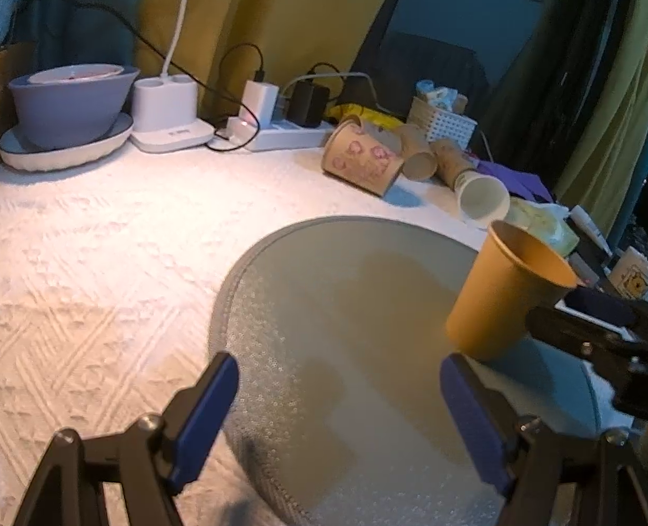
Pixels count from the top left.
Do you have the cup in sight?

yes

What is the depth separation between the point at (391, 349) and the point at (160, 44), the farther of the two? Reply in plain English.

Depth-wise, the point at (160, 44) exceeds the point at (391, 349) by 111 mm.

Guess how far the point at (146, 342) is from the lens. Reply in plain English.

The camera's distance to the point at (146, 342) comes out to 146 mm.

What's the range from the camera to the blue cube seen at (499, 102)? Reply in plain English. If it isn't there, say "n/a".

n/a

